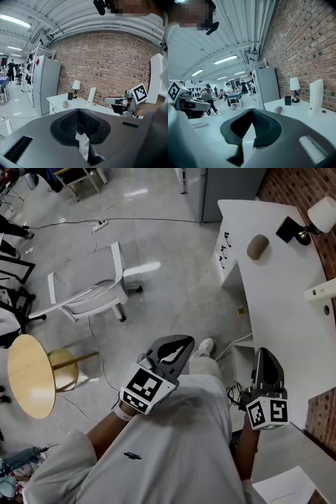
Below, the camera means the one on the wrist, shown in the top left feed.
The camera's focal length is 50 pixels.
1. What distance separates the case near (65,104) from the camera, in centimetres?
63.4 cm.
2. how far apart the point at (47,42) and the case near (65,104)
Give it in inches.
107.8 in.
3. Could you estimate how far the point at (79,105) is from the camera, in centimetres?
78.9 cm.
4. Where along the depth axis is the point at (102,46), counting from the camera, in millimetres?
919 mm.
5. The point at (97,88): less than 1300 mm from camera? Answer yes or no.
Yes.
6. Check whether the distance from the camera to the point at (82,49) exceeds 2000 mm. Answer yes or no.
No.
